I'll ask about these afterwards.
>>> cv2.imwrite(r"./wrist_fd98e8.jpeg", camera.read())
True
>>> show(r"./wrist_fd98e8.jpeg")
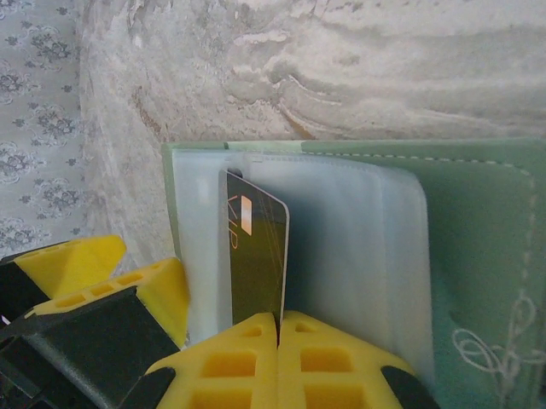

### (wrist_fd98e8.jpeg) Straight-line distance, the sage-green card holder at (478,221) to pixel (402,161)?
1.9 centimeters

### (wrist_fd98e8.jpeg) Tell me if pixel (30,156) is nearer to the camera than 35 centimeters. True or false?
false

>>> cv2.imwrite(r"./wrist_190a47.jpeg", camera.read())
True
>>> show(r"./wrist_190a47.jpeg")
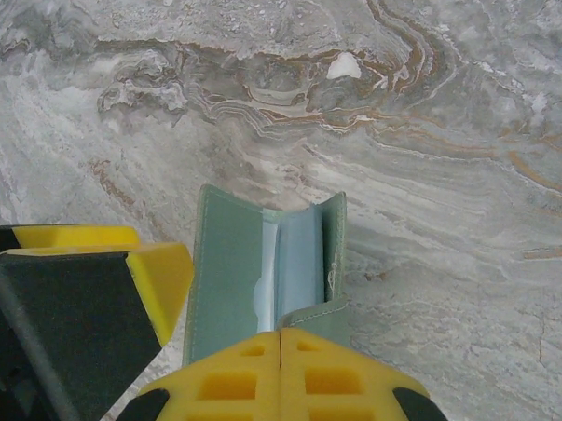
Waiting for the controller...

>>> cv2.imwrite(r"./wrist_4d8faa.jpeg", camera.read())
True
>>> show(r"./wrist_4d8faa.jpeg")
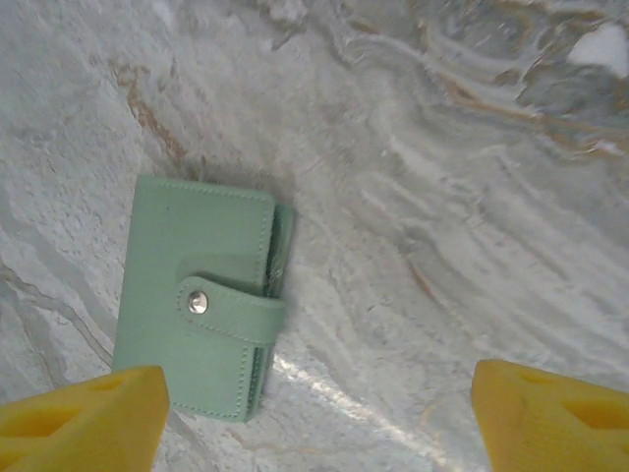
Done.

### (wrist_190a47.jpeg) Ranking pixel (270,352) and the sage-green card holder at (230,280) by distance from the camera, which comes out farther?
the sage-green card holder at (230,280)

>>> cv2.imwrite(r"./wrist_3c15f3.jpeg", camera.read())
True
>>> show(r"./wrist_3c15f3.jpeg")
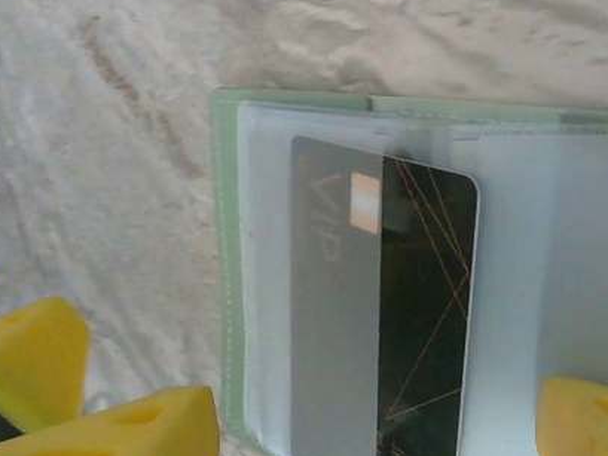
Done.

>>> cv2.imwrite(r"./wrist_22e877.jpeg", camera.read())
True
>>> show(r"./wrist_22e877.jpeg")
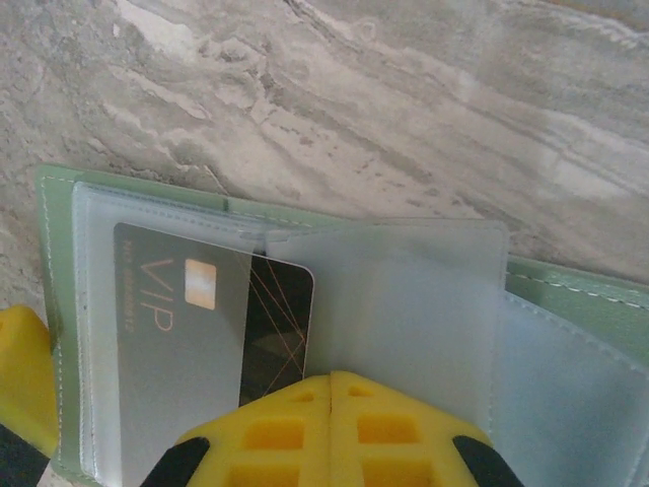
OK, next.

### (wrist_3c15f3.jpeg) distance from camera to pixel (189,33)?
18.7 centimeters

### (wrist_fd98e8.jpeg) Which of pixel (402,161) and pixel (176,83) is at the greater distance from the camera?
pixel (176,83)

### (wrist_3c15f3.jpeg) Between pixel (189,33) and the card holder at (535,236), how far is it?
13.7 centimeters

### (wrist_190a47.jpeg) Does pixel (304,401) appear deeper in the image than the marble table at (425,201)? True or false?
false

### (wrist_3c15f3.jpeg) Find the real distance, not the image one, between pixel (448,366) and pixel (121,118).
17.9 centimeters

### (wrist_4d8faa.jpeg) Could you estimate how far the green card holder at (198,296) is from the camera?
16.4 centimeters

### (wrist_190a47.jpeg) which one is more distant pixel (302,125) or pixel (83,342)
pixel (302,125)

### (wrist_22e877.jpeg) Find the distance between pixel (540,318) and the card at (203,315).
7.8 centimeters

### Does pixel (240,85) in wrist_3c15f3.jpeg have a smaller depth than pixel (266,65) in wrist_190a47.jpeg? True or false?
true

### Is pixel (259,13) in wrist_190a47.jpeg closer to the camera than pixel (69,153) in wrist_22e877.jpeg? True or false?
false

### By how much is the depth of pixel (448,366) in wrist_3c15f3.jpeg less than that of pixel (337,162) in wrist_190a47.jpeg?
10.5 centimeters

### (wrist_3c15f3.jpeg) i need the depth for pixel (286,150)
14.9 centimeters

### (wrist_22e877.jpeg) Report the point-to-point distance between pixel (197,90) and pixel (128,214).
3.8 centimeters

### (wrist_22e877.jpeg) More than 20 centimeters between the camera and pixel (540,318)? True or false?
false

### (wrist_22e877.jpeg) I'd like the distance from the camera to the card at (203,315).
10.3 centimeters

